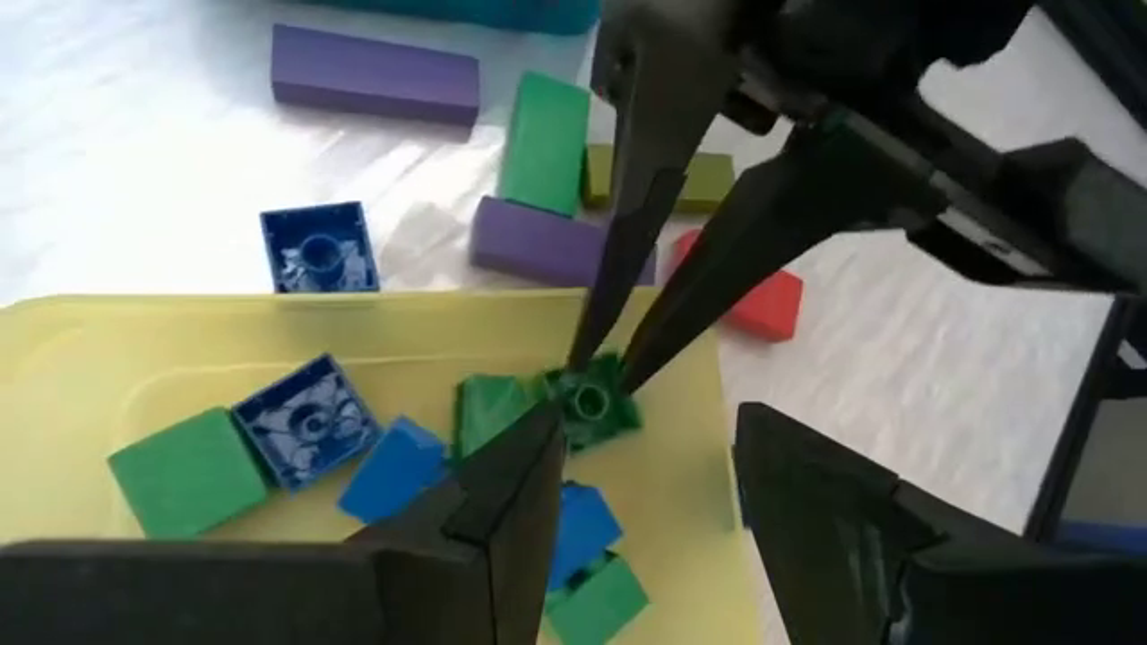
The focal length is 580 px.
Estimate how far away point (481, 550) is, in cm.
5.8
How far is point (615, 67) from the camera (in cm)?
13.0
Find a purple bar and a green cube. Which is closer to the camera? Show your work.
Purple bar: pixel (373, 74), depth ≈ 21.9 cm
Green cube: pixel (176, 470), depth ≈ 15.5 cm
Depths: 15.5 < 21.9
Closer: green cube
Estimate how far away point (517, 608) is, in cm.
7.2
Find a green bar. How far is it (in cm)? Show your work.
Location: (542, 144)
Edge pixels: (509, 134), (584, 151)
Apparent span = √((584 - 509)² + (151 - 134)²) = 77 px
True span ≈ 3.2 cm
Distance from the camera = focal length · true span / apparent span = 580 · 3.2 / 77 = 24.1 cm
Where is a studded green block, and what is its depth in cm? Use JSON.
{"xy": [610, 416], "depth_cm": 21.1}
